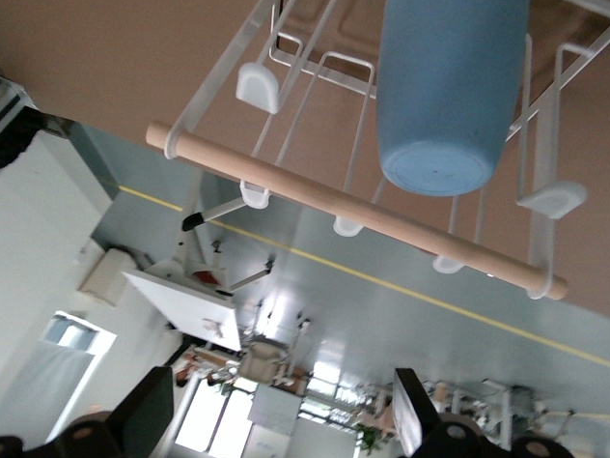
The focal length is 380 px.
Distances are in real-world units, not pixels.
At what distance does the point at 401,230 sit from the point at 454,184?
4.1 cm

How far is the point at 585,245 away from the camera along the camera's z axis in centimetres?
44.9

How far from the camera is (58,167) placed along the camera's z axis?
2185mm

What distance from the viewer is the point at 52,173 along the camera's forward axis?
2.152 metres

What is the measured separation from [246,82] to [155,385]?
132mm

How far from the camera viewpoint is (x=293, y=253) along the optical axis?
2678 mm

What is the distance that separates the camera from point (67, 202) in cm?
231.0

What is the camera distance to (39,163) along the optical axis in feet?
6.715

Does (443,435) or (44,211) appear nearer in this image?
(443,435)

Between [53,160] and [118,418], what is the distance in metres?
2.494

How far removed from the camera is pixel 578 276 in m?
0.509

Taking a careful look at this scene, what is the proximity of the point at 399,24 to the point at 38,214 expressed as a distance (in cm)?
247.2

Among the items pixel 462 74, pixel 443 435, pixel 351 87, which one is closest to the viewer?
pixel 443 435

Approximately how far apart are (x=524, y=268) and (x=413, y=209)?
0.279 m

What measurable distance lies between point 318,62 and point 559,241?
0.364 meters

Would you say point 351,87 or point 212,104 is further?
point 212,104

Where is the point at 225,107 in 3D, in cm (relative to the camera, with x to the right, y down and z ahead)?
(-9.1, -13.8, 42.8)

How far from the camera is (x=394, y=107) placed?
172 millimetres

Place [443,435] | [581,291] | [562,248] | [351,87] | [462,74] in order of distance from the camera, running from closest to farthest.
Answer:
[443,435] → [462,74] → [351,87] → [562,248] → [581,291]

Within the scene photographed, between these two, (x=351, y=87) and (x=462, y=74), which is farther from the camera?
(x=351, y=87)

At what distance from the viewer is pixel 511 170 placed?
377mm

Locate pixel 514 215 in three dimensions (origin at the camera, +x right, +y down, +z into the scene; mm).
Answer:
(247, -15, 435)

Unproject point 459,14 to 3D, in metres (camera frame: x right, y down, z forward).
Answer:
(0.069, -0.095, 0.165)
